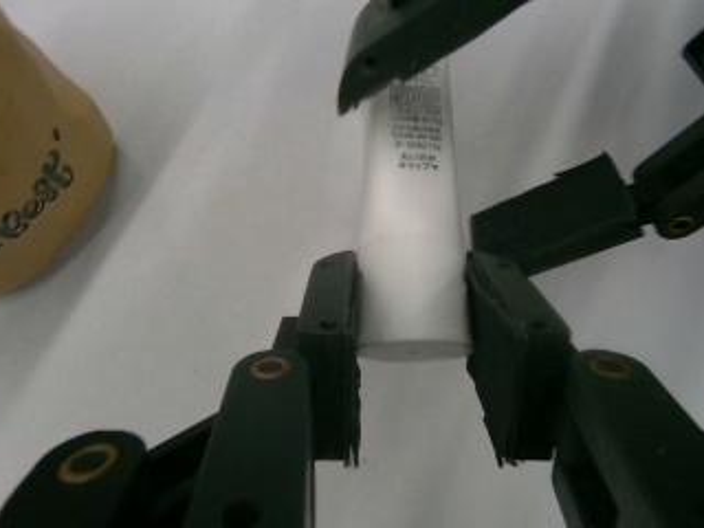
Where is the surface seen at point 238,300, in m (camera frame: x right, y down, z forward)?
(-0.040, 0.013, 0.170)

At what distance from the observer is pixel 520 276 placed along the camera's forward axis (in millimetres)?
83

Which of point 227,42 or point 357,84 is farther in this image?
point 227,42

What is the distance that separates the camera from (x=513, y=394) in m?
0.071

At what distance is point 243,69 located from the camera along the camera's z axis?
187mm

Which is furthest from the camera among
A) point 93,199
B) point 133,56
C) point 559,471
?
point 133,56

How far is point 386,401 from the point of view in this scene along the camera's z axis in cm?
16.6

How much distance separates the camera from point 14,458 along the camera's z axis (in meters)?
0.155

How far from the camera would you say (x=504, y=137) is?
0.620 ft

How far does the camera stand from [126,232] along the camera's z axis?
0.172 metres

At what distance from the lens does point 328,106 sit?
7.35 inches

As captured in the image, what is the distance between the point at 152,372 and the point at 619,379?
0.476ft

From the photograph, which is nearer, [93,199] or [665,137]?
[93,199]

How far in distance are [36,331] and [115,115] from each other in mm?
83

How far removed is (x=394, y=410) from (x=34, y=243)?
0.421 feet

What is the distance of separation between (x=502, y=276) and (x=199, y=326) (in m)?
0.117

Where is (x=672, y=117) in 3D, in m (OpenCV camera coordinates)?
(0.135, -0.061, 0.196)
